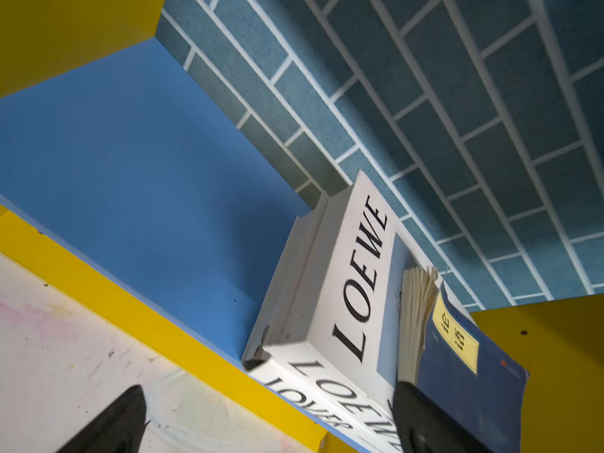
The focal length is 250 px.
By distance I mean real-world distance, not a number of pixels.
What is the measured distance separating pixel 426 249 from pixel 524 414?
21.0 cm

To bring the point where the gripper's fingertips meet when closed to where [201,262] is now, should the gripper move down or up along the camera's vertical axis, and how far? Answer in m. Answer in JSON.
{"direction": "up", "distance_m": 0.030}

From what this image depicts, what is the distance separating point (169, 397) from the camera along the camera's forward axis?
26.2 cm

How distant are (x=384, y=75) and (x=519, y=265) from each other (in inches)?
12.55

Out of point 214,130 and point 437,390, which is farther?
point 214,130

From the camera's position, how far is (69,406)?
0.659ft

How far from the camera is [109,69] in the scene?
20.6 centimetres

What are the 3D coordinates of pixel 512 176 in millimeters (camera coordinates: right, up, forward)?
(236, 51, 330)

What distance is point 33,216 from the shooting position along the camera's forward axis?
0.134 m

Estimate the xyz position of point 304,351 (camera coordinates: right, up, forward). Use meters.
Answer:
(0.001, -0.071, 0.149)

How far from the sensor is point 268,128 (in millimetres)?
362

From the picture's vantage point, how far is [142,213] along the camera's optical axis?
181 millimetres

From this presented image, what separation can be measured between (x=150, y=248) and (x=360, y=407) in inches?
7.33

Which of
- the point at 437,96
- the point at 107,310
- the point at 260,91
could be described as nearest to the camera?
the point at 107,310

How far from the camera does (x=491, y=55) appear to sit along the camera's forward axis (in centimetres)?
26.8

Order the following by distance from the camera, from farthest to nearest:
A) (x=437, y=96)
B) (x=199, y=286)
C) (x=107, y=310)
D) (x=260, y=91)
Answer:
1. (x=260, y=91)
2. (x=437, y=96)
3. (x=107, y=310)
4. (x=199, y=286)

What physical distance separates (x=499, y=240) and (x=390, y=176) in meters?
0.173

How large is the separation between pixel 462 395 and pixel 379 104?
283 mm

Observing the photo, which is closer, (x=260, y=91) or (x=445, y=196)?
(x=260, y=91)

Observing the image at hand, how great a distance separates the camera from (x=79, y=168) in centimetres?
16.2

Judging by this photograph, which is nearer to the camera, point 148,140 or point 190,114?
point 148,140

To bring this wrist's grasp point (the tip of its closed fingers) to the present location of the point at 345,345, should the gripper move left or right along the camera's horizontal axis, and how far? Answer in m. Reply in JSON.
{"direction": "right", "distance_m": 0.041}

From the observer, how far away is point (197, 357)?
291mm

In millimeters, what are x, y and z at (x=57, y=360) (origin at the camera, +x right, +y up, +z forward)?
(-237, -120, 207)

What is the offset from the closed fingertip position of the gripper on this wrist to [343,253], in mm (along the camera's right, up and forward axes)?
(43, 38, 107)

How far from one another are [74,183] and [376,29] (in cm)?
29.1

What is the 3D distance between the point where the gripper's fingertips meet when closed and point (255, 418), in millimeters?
306
